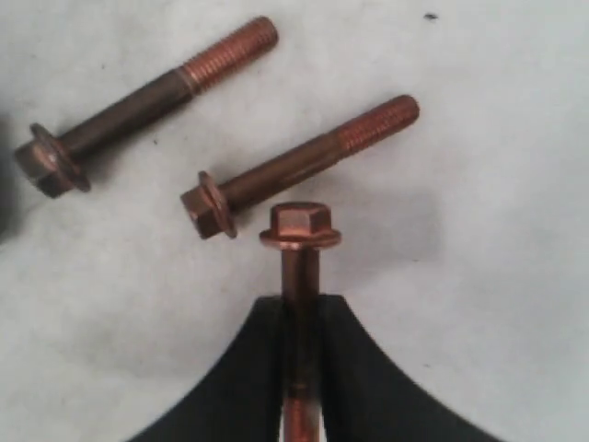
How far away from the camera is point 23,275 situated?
115 millimetres

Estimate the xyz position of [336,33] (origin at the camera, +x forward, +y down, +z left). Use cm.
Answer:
(12.4, -4.6, -1.1)

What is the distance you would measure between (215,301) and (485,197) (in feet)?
0.28

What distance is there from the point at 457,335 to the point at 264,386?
84mm

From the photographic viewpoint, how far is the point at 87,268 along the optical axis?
0.385 feet

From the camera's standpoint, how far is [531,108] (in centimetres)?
13.7

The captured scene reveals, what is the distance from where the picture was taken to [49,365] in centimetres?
11.8

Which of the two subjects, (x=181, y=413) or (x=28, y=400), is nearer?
(x=181, y=413)

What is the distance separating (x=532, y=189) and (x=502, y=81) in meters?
0.03

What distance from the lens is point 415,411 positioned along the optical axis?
0.221 ft

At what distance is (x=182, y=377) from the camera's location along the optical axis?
12.4cm

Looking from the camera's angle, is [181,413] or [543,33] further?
[543,33]

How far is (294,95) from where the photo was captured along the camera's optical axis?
0.12m

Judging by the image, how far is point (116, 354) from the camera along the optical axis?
4.75 inches

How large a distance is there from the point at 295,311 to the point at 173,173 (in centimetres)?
4.8

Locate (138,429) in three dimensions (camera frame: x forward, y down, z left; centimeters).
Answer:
(12.3, 6.1, 4.2)
